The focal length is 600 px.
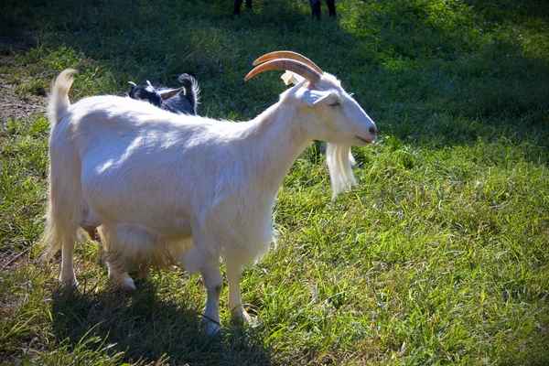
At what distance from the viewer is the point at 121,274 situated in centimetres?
369

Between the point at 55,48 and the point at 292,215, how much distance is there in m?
3.96

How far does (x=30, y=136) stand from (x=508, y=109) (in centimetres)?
522

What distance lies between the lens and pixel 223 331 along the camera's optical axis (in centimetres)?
339

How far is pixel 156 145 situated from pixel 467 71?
580 cm

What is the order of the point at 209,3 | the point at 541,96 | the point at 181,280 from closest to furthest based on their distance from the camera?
the point at 181,280 < the point at 541,96 < the point at 209,3

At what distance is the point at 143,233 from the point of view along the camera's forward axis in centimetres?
347

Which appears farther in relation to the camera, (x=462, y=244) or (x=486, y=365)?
(x=462, y=244)

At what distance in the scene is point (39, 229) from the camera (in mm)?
4156

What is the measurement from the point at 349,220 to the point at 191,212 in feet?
5.62

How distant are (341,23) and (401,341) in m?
6.87

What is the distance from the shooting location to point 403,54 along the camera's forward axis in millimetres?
8727

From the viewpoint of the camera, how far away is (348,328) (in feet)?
11.8

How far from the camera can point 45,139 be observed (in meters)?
5.23

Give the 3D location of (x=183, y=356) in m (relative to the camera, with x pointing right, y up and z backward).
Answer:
(-0.48, -0.91, -3.12)

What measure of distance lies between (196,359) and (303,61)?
5.75 ft

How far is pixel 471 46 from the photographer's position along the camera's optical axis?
919cm

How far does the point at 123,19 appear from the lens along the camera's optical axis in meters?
7.86

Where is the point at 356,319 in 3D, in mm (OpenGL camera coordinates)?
(509, -850, -3707)

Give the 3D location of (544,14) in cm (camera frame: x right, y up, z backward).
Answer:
(512, 320, -1130)

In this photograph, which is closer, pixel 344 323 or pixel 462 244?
pixel 344 323

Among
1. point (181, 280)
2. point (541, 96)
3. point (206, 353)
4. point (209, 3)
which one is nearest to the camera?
point (206, 353)

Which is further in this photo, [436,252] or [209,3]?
[209,3]
